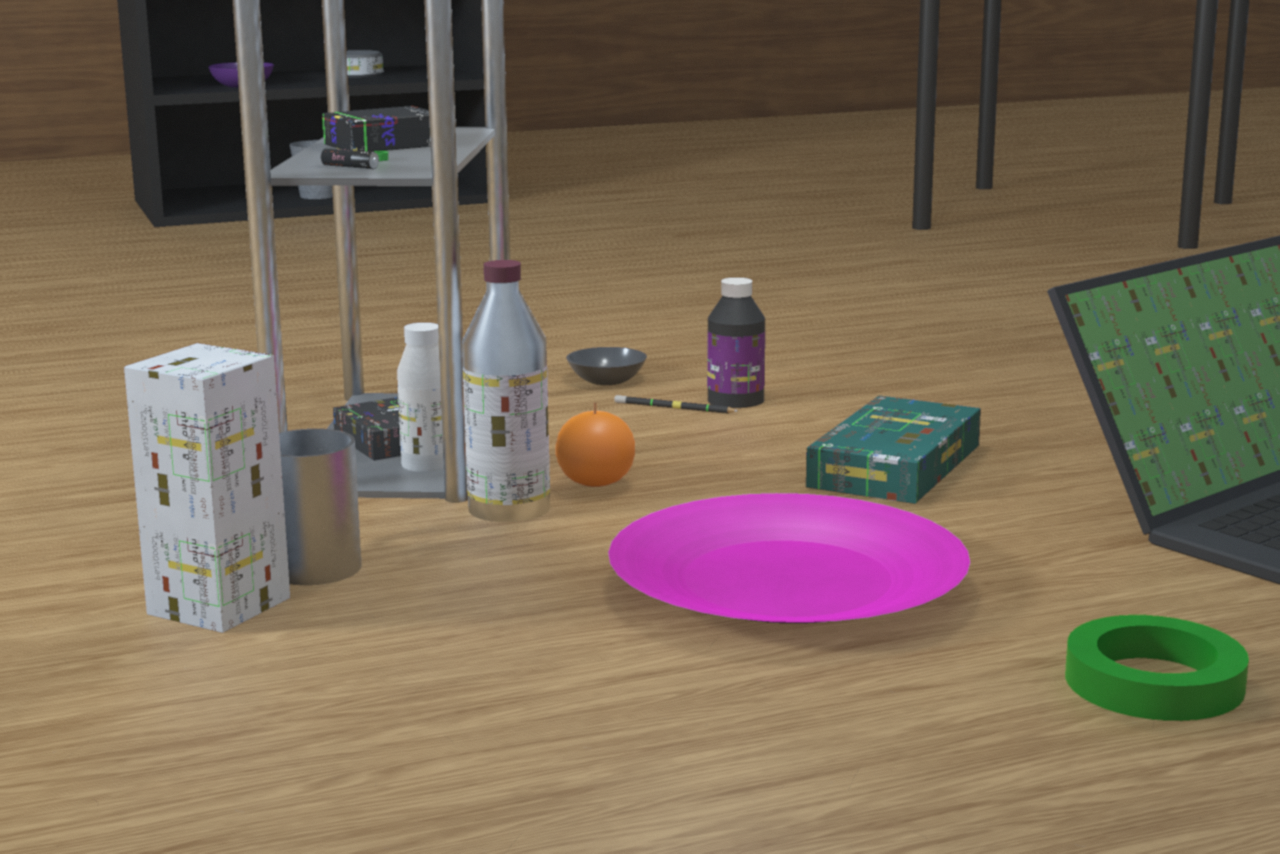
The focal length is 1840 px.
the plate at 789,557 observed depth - 5 ft.
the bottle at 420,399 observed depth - 5 ft.
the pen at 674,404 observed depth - 6 ft.
